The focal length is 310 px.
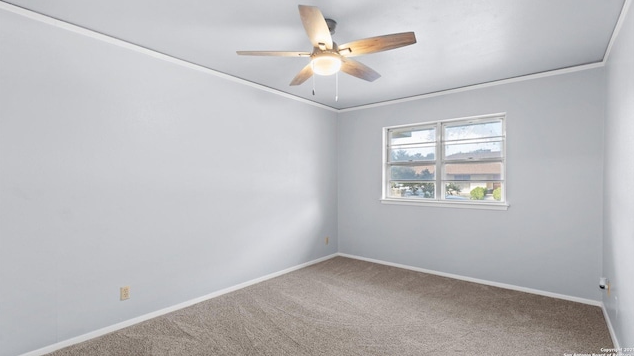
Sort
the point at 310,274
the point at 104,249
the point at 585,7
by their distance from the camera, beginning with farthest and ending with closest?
the point at 310,274 → the point at 104,249 → the point at 585,7

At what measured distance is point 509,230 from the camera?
367cm

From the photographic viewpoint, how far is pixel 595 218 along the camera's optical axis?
3178 mm

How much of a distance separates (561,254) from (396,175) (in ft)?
7.23

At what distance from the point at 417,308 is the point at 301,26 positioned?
2866mm

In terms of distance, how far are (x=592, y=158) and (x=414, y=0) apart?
264 centimetres

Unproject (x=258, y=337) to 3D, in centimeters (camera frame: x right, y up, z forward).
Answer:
(-49, -133, 258)

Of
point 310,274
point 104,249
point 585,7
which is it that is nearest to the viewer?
point 585,7

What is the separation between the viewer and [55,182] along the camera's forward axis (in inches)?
92.2

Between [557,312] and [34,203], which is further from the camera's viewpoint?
[557,312]

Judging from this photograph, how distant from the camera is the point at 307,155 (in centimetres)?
466

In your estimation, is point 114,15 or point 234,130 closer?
point 114,15

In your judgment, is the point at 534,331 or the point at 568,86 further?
the point at 568,86

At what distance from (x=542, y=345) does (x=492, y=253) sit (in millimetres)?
1439

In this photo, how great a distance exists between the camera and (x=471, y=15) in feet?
7.43

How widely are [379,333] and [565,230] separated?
2.36 meters

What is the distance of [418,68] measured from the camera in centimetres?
333

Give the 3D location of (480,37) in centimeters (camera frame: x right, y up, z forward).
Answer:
(138, 118, 261)

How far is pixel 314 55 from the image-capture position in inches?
89.0

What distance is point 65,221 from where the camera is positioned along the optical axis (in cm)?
239

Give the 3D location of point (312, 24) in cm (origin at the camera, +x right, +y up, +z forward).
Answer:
(-3, 95, 191)

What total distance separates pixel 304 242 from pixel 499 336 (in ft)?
8.75

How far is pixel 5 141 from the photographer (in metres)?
2.13
